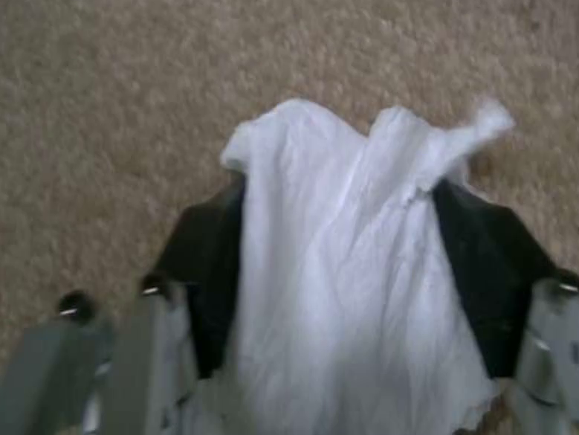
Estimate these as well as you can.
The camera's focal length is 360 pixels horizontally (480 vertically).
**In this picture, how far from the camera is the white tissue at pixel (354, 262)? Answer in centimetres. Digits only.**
12.2

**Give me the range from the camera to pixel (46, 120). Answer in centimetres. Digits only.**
15.6

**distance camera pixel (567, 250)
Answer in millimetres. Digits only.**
136

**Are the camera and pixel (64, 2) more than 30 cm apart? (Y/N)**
N.

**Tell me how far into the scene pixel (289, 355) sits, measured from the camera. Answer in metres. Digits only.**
0.117

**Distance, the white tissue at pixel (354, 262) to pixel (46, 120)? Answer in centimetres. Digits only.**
13.5

